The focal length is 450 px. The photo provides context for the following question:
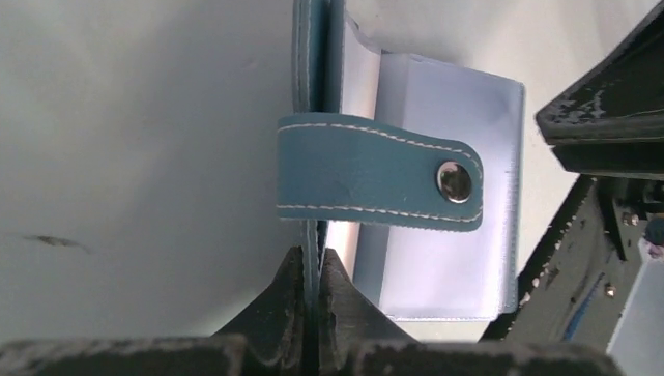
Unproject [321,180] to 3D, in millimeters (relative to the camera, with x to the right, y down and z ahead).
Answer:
(-2, -1, 88)

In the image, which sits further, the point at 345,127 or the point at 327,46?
the point at 327,46

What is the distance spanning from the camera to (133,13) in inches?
4.58

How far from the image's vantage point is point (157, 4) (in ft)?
0.40

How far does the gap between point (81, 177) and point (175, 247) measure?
1.22 inches

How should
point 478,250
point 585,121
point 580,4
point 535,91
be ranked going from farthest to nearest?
1. point 580,4
2. point 535,91
3. point 478,250
4. point 585,121

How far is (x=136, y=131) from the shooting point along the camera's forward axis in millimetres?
117

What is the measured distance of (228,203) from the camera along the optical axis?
0.444 feet

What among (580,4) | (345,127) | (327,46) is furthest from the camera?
(580,4)

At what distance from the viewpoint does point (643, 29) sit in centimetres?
14.4

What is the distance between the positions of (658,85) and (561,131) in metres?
0.03

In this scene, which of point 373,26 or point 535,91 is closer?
point 373,26

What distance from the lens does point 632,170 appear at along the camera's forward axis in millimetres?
152

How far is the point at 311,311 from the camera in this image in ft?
0.30

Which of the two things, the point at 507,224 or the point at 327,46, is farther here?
the point at 507,224

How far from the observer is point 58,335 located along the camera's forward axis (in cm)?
10.6

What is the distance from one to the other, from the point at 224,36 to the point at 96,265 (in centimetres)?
7.4

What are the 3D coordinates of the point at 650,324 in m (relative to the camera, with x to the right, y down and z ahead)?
(0.288, 0.124, 0.404)

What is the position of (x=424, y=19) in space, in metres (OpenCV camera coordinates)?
(0.039, -0.072, 0.193)

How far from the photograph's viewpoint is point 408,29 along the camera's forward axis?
18.6cm

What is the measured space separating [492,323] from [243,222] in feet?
0.53

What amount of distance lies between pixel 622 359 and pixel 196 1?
16.06 inches

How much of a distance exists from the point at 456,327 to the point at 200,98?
163 millimetres
